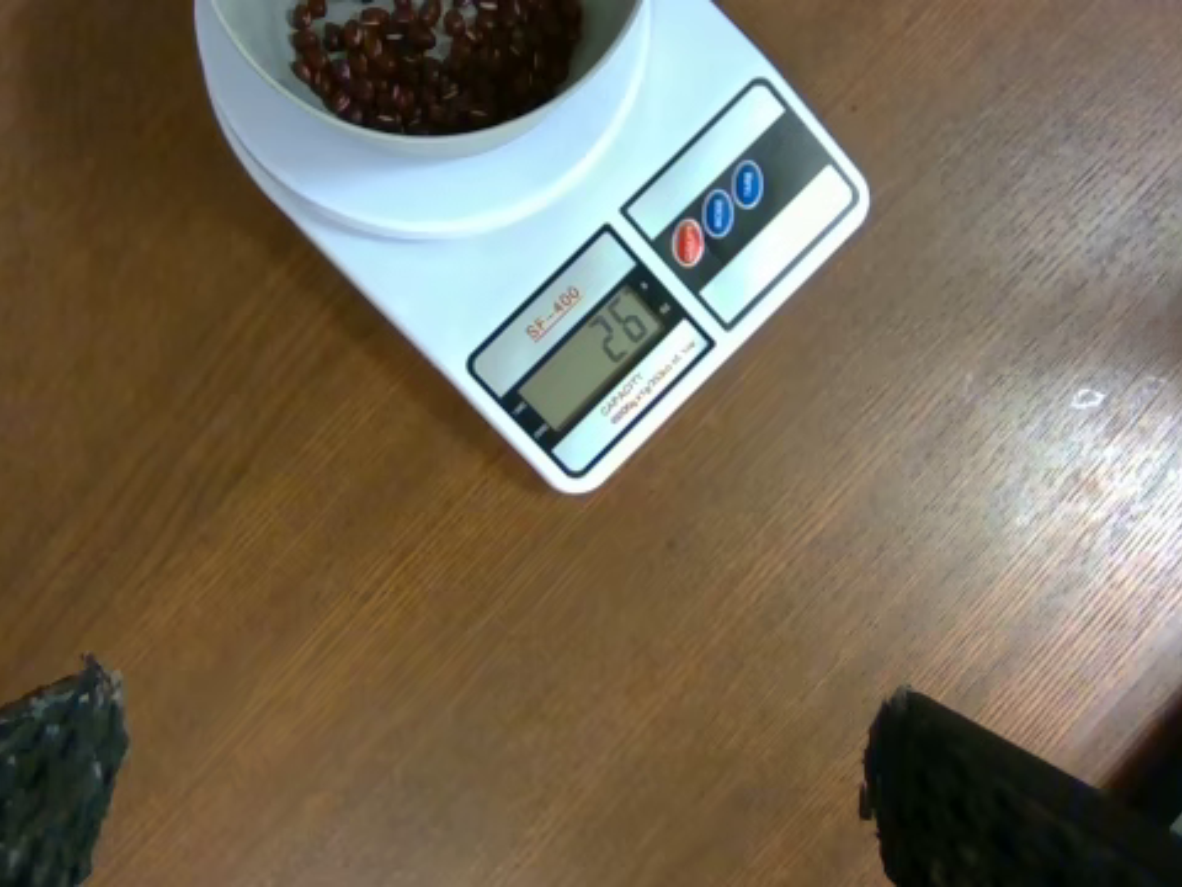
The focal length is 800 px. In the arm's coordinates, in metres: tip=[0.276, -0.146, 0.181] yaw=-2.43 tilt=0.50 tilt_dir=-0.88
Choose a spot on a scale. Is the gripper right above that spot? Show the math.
Scale: at (582, 257)
Where the gripper would land: (497, 561)
Offset right in the picture ≈ 0.026 m
Offset up in the picture ≈ 0.104 m
Picture right, in the arm's axes = (cos(yaw), sin(yaw)) = (cos(-2.43), sin(-2.43)) = (-0.757, -0.653)
Picture up, in the arm's axes = (-sin(yaw), cos(yaw)) = (0.653, -0.757)
Move = offset right × picture right + offset up × picture up = 0.026 × (-0.757, -0.653) + 0.104 × (0.653, -0.757) = (0.048, -0.096) m
New position = tip + move = (0.276, -0.146) + (0.048, -0.096) = (0.324, -0.242) m
Length of the move = √(0.048² + (-0.096)²) = 0.107 m
Lined up (within 0.02 m)? 0.107 ≥ 0.02, so no
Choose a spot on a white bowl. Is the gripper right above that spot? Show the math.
White bowl: at (471, 144)
Where the gripper would land: (497, 561)
Offset right in the picture ≈ -0.009 m
Offset up in the picture ≈ 0.118 m
Picture right, in the arm's axes = (cos(yaw), sin(yaw)) = (cos(-2.43), sin(-2.43)) = (-0.757, -0.653)
Picture up, in the arm's axes = (-sin(yaw), cos(yaw)) = (0.653, -0.757)
Move = offset right × picture right + offset up × picture up = -0.009 × (-0.757, -0.653) + 0.118 × (0.653, -0.757) = (0.084, -0.083) m
New position = tip + move = (0.276, -0.146) + (0.084, -0.083) = (0.360, -0.229) m
Length of the move = √(0.084² + (-0.083)²) = 0.118 m
Lined up (within 0.02 m)? 0.118 ≥ 0.02, so no
